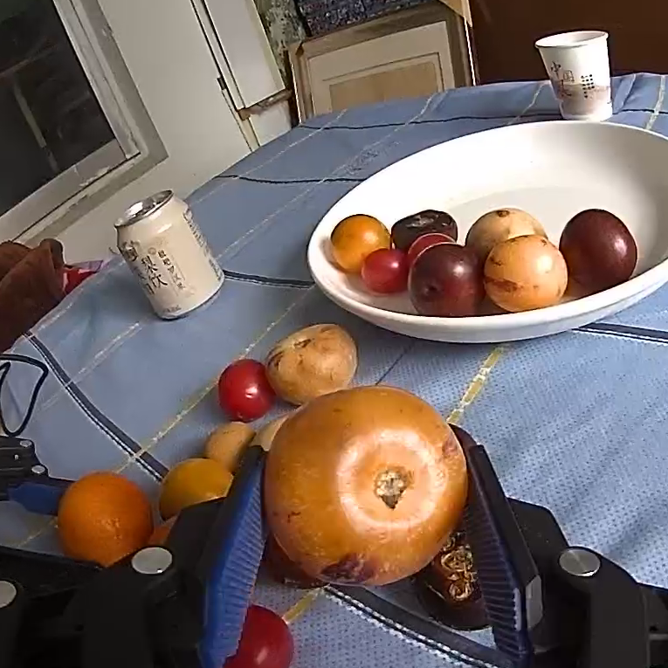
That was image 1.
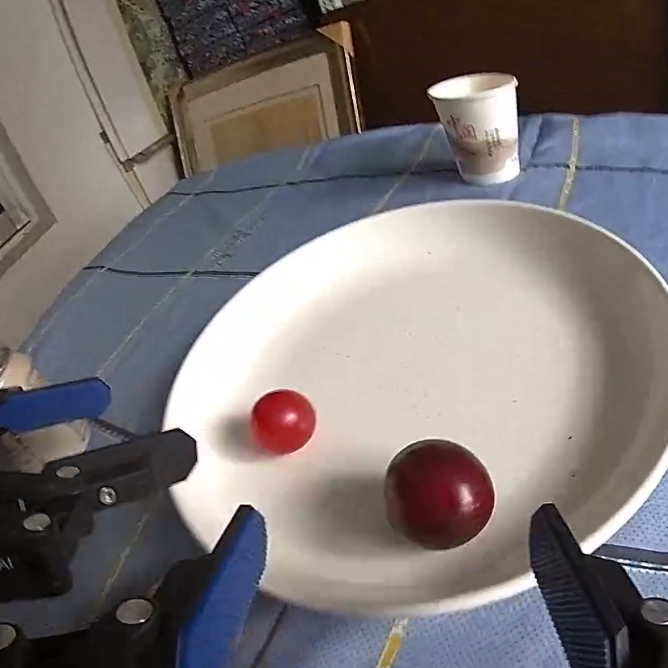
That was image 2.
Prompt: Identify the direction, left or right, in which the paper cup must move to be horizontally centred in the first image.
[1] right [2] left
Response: [2]

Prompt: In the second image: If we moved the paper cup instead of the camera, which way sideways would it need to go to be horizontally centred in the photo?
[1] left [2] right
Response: [1]

